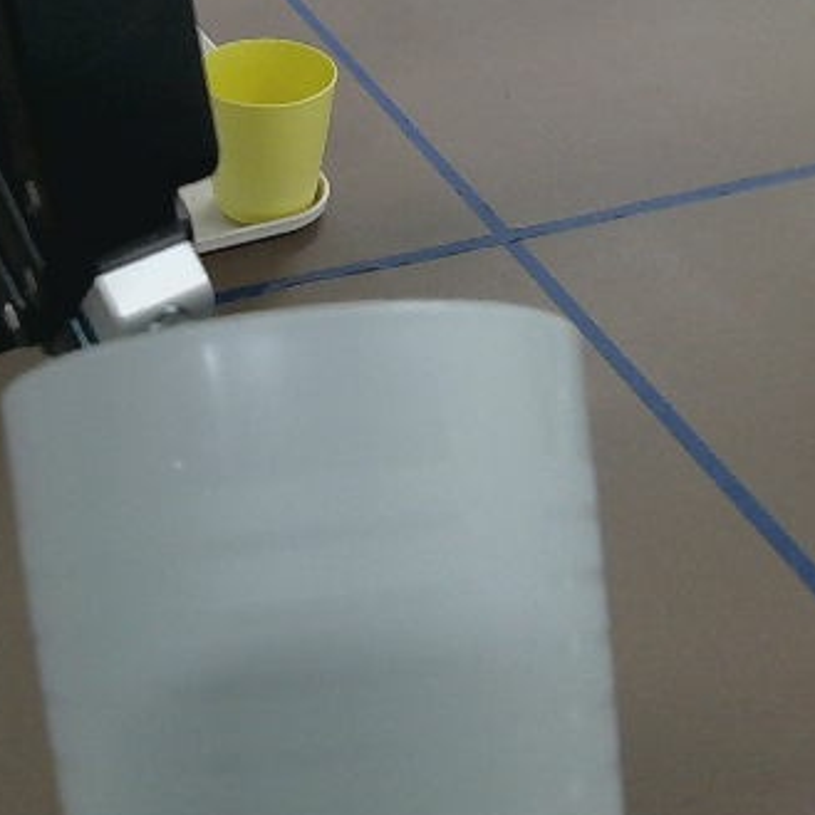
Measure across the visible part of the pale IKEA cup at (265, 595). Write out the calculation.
True size ~ 7.5 cm
Opposite edges: (32, 614), (600, 568)
Size in pixels = sqrt((600 - 32)**2 + (614 - 568)**2) = 570 px
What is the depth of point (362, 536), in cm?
13.2
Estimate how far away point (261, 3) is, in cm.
87.9
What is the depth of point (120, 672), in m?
0.139
